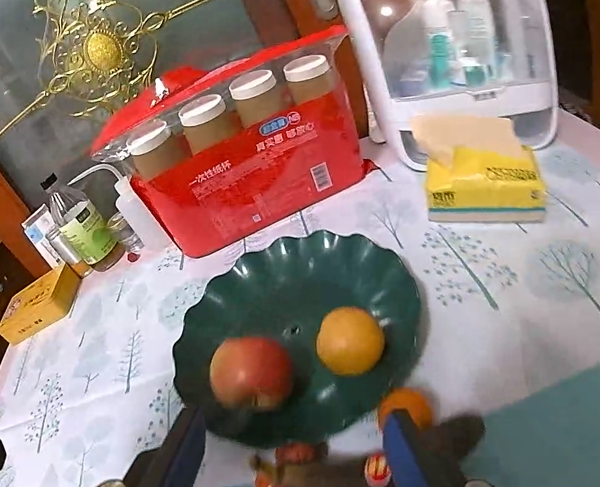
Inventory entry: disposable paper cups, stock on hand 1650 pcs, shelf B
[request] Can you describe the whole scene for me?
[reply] A table with a tree-patterned cloth holds a dark green scalloped plate with an apple and a round orange fruit on it. Behind it are a red-wrapped pack of paper cups, a yellow tissue pack, some bottles and a white case with a clear front. The gripper's fingers show at the bottom edge, near more items in front of the plate.
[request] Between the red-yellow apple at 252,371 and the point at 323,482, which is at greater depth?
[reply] red-yellow apple
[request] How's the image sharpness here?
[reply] Somewhat soft and blurry
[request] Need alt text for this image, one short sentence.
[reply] A wrist-camera view of fruit on a scalloped green plate, with packaged household items behind it on a table.
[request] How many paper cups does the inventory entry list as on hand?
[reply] 1650 pcs
